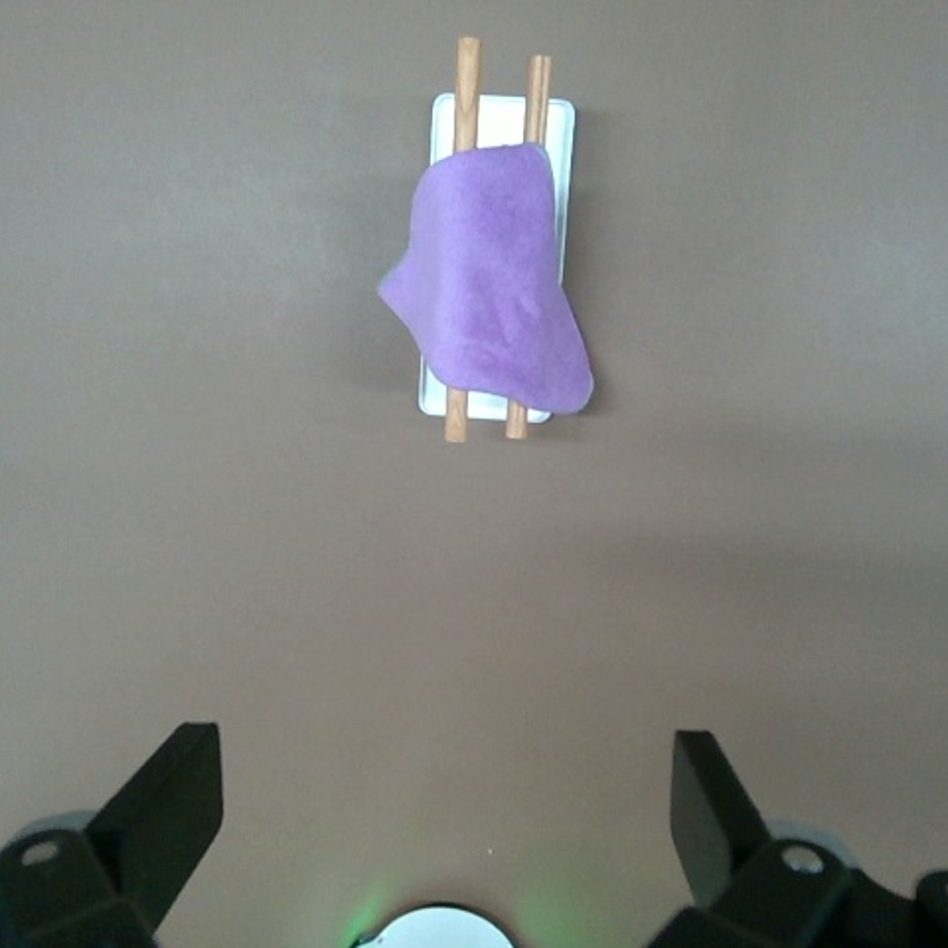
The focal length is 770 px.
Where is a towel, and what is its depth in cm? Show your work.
Pixel: (476, 295)
Edge pixels: (450, 156), (497, 393)
Size in the image = sqrt((497 - 450)^2 + (393 - 156)^2) = 242 px
Physical size ≈ 14.4 cm
Distance = focal length * physical size / size in the image = 770 * 14.4 / 242 = 45.8 cm
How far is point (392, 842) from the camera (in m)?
0.703
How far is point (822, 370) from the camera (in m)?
0.598
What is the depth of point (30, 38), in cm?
57.6
